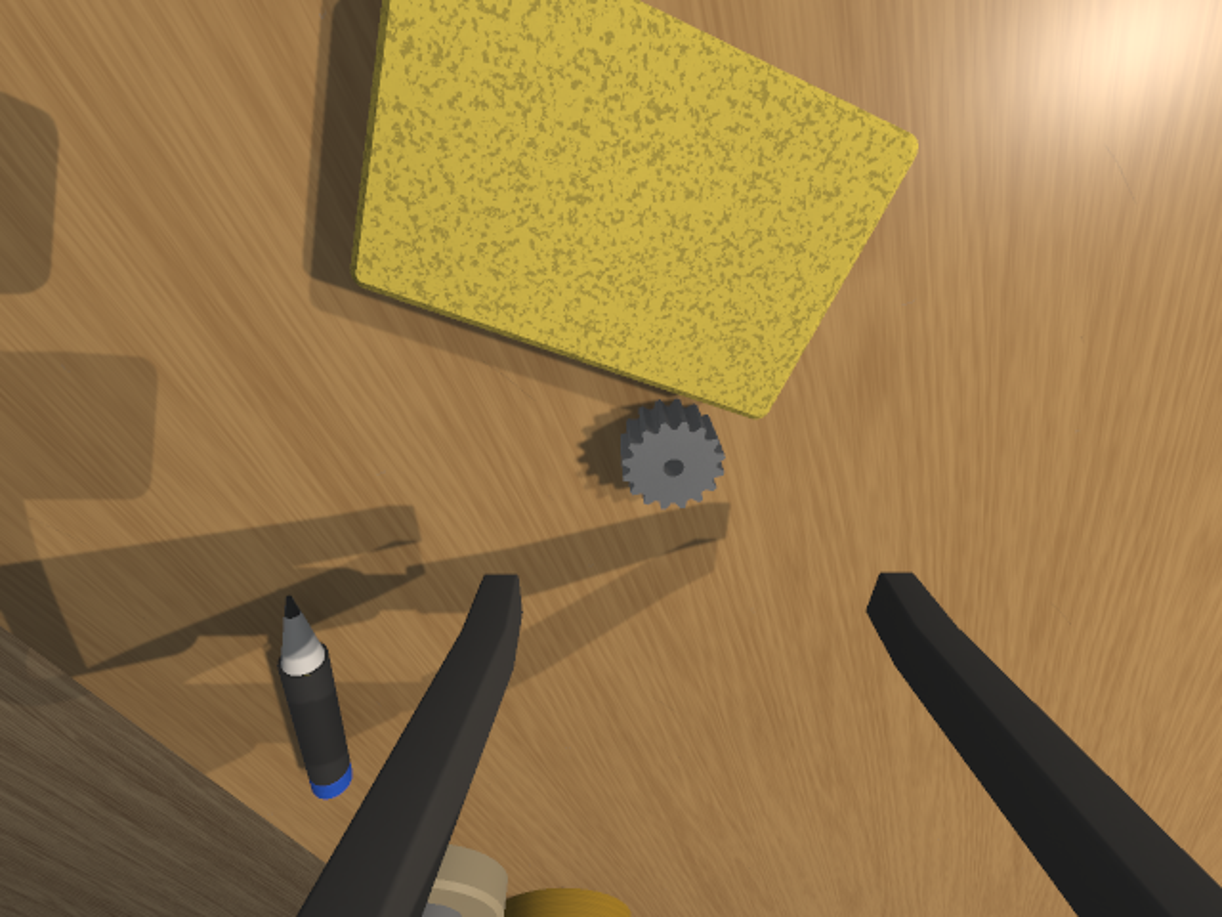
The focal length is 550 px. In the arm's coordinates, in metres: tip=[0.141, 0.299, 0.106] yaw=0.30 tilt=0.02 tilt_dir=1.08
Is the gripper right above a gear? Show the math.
Gear: at (667, 444)
Going straight down, the gripper lands at: (676, 499)
Offset right in the image ≈ -0.007 m
Offset up in the image ≈ 0.031 m
Image right, in the arm's axes = (cos(yaw), sin(yaw)) = (cos(0.30), sin(0.30)) = (0.955, 0.296)
Image up, in the arm's axes = (-sin(yaw), cos(yaw)) = (-0.296, 0.955)
Move = offset right × image right + offset up × image up = -0.007 × (0.955, 0.296) + 0.031 × (-0.296, 0.955) = (-0.016, 0.028) m
New position = tip + move = (0.141, 0.299) + (-0.016, 0.028) = (0.125, 0.327) m
Length of the move = √((-0.016)² + 0.028²) = 0.032 m
Lined up (within 0.02 m)? 0.032 ≥ 0.02, so no
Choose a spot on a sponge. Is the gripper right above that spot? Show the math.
Sponge: at (615, 190)
Going straight down, the gripper lands at: (676, 499)
Offset right in the image ≈ -0.022 m
Offset up in the image ≈ 0.098 m
Image right, in the arm's axes = (cos(yaw), sin(yaw)) = (cos(0.30), sin(0.30)) = (0.955, 0.296)
Image up, in the arm's axes = (-sin(yaw), cos(yaw)) = (-0.296, 0.955)
Move = offset right × image right + offset up × image up = -0.022 × (0.955, 0.296) + 0.098 × (-0.296, 0.955) = (-0.050, 0.087) m
New position = tip + move = (0.141, 0.299) + (-0.050, 0.087) = (0.091, 0.386) m
Length of the move = √((-0.050)² + 0.087²) = 0.100 m
Lined up (within 0.02 m)? 0.100 ≥ 0.02, so no
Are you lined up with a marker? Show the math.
Marker: at (314, 705)
Going straight down, the gripper lands at: (676, 499)
Offset right in the image ≈ -0.140 m
Offset up in the image ≈ -0.087 m
Image right, in the arm's axes = (cos(yaw), sin(yaw)) = (cos(0.30), sin(0.30)) = (0.955, 0.296)
Image up, in the arm's axes = (-sin(yaw), cos(yaw)) = (-0.296, 0.955)
Move = offset right × image right + offset up × image up = -0.140 × (0.955, 0.296) + (-0.087) × (-0.296, 0.955) = (-0.108, -0.125) m
New position = tip + move = (0.141, 0.299) + (-0.108, -0.125) = (0.033, 0.174) m
Length of the move = √((-0.108)² + (-0.125)²) = 0.165 m
Lined up (within 0.02 m)? 0.165 ≥ 0.02, so no
